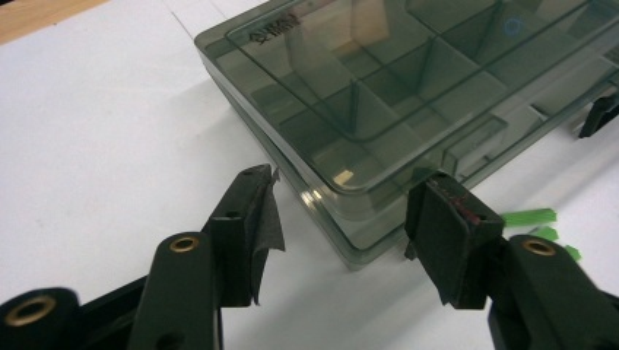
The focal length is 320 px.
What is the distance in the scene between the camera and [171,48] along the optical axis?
227mm

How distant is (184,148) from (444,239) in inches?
6.01

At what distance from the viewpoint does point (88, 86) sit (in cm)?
21.4

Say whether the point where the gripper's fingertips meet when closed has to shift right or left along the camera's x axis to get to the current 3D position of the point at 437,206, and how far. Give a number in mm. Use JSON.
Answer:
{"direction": "right", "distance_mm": 24}

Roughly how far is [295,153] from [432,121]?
0.108 meters

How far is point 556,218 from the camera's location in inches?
5.94

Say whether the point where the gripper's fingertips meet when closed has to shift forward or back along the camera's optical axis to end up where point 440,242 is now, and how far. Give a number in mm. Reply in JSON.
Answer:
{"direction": "back", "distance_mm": 31}

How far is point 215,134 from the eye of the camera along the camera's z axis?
0.187 metres

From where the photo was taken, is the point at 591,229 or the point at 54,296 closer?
the point at 54,296

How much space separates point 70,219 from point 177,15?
0.170 meters

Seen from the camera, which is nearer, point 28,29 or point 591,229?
point 591,229

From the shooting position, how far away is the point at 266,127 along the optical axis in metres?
0.137

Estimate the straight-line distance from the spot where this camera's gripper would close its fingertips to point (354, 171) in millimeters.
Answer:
52

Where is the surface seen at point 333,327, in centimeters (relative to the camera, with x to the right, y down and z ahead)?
(1.0, 6.5, 13.4)

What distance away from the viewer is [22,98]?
21.2 centimetres

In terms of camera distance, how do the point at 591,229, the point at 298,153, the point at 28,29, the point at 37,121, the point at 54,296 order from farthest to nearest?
the point at 28,29 → the point at 37,121 → the point at 591,229 → the point at 298,153 → the point at 54,296

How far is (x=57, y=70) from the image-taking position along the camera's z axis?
224mm

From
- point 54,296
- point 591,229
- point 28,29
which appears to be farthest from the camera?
point 28,29

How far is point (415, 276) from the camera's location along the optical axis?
0.142 m

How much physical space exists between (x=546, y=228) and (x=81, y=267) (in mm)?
223

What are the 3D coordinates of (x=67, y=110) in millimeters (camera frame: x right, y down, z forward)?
(-158, -43, 205)

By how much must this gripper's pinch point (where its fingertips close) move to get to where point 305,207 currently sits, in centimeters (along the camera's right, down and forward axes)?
(-1.2, 0.9, 4.8)

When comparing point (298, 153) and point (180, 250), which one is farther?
point (298, 153)

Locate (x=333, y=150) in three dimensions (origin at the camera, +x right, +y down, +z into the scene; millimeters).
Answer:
(13, -13, 170)

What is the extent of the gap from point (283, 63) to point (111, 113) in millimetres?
120

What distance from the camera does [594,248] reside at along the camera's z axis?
0.469ft

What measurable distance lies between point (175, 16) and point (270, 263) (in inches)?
8.23
